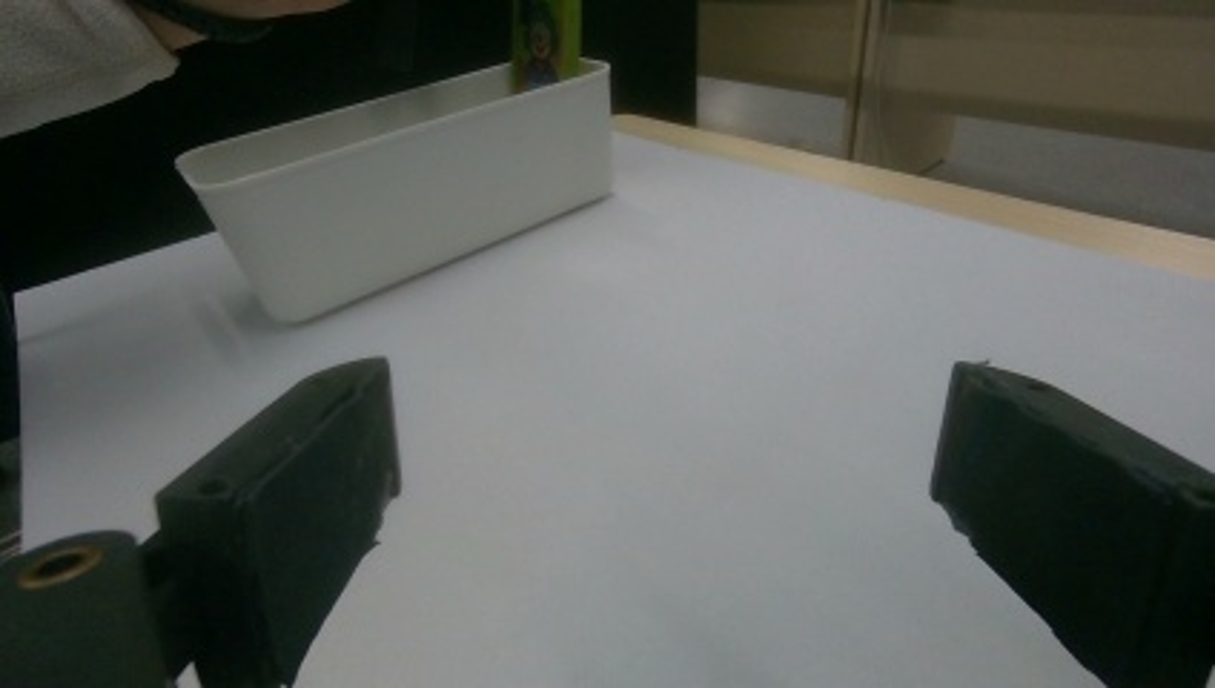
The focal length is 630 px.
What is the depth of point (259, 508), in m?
0.06
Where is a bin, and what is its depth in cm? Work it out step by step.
Position in the image: (416, 184)
Opposite edges: (224, 242), (611, 135)
Size in the image = √((611 − 224)² + (242 − 135)²) = 402 px
Physical size ≈ 25.6 cm
Depth = focal length × physical size ÷ size in the image = 630 × 25.6 ÷ 402 = 40.1 cm
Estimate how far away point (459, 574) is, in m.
0.23
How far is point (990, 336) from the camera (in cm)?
30.0
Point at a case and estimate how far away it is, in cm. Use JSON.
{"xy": [545, 44], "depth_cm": 44.6}
